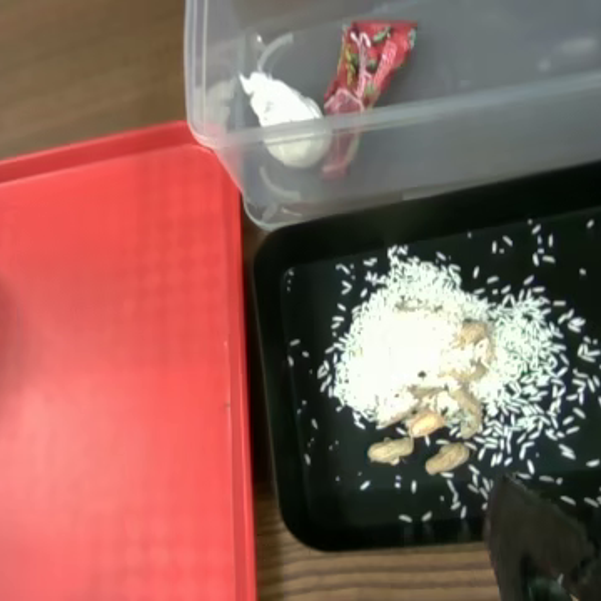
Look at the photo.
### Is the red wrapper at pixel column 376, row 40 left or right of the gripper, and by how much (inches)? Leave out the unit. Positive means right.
4.2

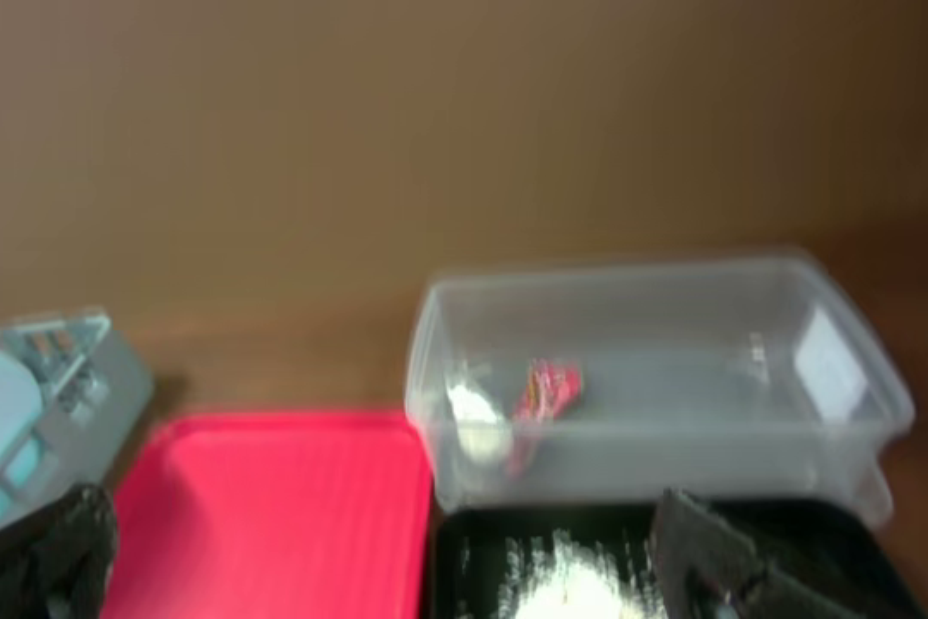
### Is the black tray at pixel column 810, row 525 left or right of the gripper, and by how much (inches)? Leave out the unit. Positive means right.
11.1

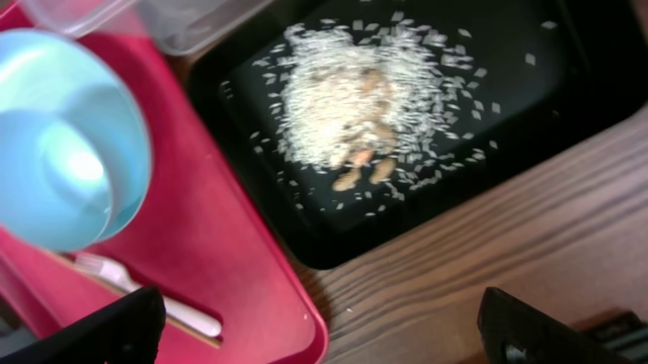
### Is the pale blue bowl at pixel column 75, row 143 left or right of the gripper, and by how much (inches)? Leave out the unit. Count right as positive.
-8.9

